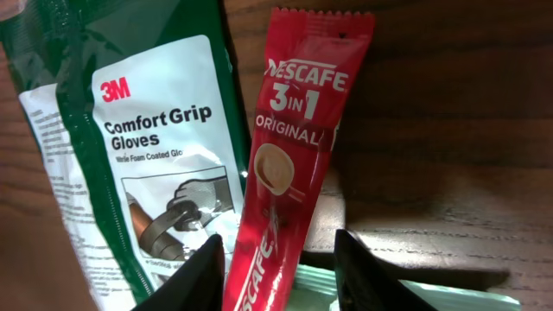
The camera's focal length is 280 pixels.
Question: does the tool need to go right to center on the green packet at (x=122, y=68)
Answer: No.

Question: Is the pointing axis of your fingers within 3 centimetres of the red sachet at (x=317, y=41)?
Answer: No.

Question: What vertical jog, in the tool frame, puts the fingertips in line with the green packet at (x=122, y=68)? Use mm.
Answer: Shift 56 millimetres up.

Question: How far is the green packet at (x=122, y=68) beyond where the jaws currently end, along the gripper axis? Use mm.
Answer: Looks like 41 millimetres.

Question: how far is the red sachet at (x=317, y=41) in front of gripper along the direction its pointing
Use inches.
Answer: 0.4 inches ahead.

